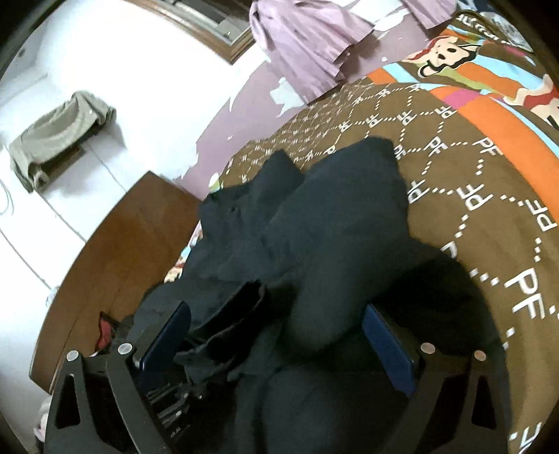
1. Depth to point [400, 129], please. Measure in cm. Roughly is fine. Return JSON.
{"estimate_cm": 25}
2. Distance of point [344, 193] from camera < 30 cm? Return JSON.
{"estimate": true}
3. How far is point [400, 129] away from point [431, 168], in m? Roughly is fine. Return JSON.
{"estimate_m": 0.11}
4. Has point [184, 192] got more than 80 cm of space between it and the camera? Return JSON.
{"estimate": true}
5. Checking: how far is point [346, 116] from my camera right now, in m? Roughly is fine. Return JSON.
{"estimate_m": 0.38}
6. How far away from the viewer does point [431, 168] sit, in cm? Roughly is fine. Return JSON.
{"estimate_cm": 18}
